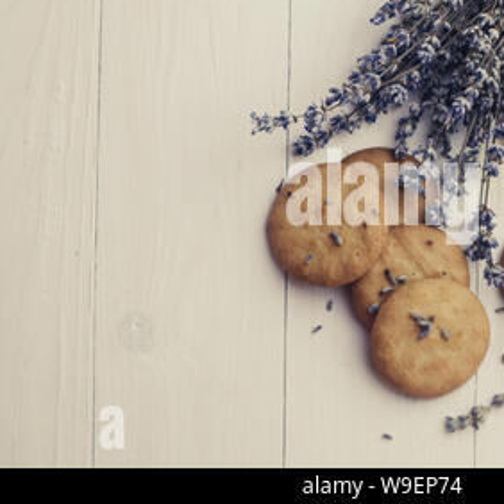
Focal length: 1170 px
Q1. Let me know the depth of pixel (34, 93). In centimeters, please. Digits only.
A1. 66.2

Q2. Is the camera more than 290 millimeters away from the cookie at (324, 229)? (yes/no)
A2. yes

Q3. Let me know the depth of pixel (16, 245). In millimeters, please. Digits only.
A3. 662

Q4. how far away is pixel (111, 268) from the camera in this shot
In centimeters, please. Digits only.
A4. 66.4

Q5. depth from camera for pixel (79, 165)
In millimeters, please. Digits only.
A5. 664

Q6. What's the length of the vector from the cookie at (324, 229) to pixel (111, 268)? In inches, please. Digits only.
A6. 5.0

